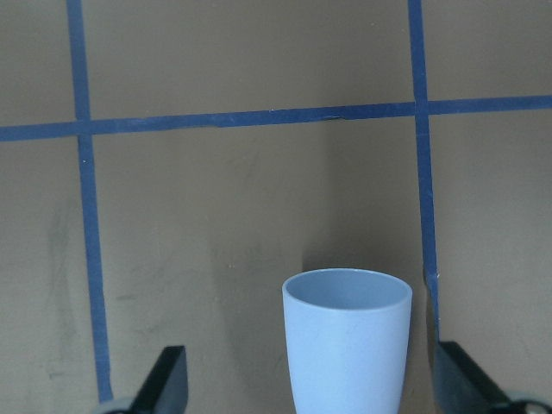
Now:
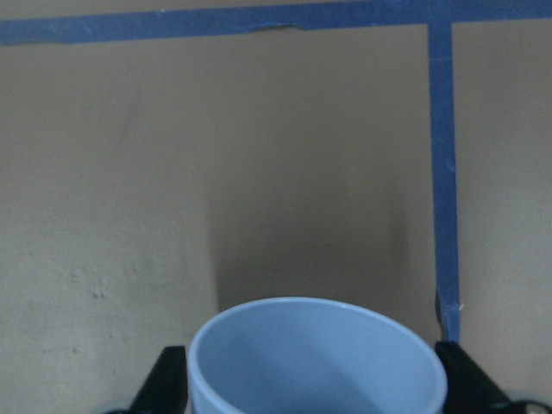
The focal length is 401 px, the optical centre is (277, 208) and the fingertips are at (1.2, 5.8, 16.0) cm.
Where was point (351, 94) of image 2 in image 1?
[373, 154]
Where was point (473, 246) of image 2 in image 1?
[444, 239]
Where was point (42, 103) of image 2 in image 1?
[205, 159]
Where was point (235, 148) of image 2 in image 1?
[310, 183]
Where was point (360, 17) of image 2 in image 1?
[378, 112]
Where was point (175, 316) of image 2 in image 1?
[272, 279]
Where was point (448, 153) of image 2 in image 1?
[428, 186]
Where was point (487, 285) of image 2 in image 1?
[453, 263]
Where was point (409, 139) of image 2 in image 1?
[406, 178]
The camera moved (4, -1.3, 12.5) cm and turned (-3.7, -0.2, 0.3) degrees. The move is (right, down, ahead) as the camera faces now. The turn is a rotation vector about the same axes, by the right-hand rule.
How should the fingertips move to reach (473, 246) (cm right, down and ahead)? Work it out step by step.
In image 1: (444, 239)
Lens distortion: small
Corrected for the turn = (444, 239) rotated by (3.7, 0.2, -0.3) degrees = (445, 212)
Shift in y = 212 − 246 = -34 px
Pixels from centre = 212 − 208 = 4 px
Depth = (focal length × move down − pixels from centre × move ahead) / shift = (401 × (-1.3) − 4 × 12.5) / (-34) = (-521.3 − 50) / (-34) = -571.3 / (-34) = 16.8 cm
Right of the camera = (x − centre x) × depth / focal length = (473 − 277) × 16.8 / 401 = 8.2 cm
Down from the camera = (y − centre y) × depth / focal length = (246 − 208) × 16.8 / 401 = 1.6 cm
Offset = (right, down, depth) − fingertips = (8.2, 1.6, 16.8) − (1.2, 5.8, 16.0) = (7.0, -4.2, 0.8) cm
If I closed now, would that point be between the fingertips? no
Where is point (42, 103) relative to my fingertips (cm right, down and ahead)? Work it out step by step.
In image 1: (205, 159)
Lens distortion: small
Corrected for the turn = (205, 159) rotated by (3.7, 0.2, -0.3) degrees = (205, 133)
Shift in x = 205 − 42 = 163 px
Pixels from centre = 205 − 277 = -72 px
Depth = (focal length × move right − pixels from centre × move ahead) / shift = (401 × 4 − (-72) × 12.5) / 163 = (1604 − (-900)) / 163 = 2504 / 163 = 15.4 cm
Right of the camera = (x − centre x) × depth / focal length = (42 − 277) × 15.4 / 401 = -9.0 cm
Down from the camera = (y − centre y) × depth / focal length = (103 − 208) × 15.4 / 401 = -4.0 cm
Offset = (right, down, depth) − fingertips = (-9.0, -4.0, 15.4) − (1.2, 5.8, 16.0) = (-10.2, -9.8, -0.6) cm
If I closed now, would that point be between the fingertips? no
